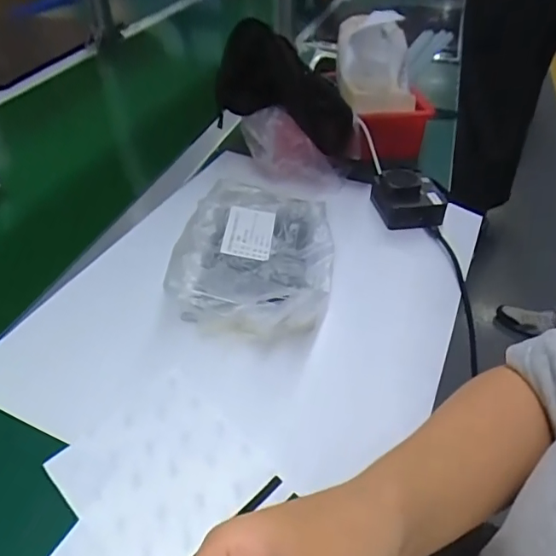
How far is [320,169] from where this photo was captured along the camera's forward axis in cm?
65.4

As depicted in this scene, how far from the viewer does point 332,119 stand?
657 mm

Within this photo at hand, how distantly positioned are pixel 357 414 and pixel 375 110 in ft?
1.585

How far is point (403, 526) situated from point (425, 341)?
55.6 centimetres

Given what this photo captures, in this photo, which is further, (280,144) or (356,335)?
(356,335)

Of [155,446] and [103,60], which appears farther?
[103,60]

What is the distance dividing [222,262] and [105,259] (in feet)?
0.380

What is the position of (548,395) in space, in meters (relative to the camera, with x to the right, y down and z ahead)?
(0.170, 0.074, 0.312)

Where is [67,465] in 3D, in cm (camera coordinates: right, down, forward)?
(-15.6, 13.9, 36.8)

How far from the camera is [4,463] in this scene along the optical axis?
1.211 ft

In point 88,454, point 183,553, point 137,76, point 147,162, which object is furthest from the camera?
point 147,162

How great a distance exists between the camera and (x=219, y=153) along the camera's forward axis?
2.411ft

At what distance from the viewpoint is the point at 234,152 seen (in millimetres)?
719

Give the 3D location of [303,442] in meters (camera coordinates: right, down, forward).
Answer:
(0.043, 0.280, 0.847)

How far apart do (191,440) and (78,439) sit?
0.088 m

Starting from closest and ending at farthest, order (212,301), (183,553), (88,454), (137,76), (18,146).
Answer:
(183,553)
(88,454)
(212,301)
(18,146)
(137,76)

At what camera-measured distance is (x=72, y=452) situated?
376mm

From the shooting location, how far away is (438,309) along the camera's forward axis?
70.2 centimetres

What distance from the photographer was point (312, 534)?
0.618ft

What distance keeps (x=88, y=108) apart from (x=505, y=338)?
4.189 ft

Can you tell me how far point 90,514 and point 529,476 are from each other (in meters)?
0.284

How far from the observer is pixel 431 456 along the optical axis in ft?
0.838

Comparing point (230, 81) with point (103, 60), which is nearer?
point (230, 81)
